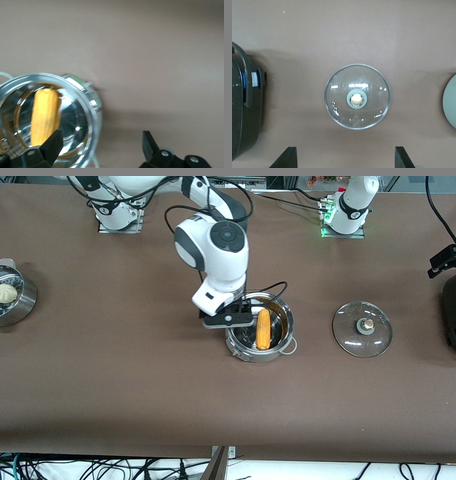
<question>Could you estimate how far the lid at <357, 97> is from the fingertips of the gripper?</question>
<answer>15.5 in.</answer>
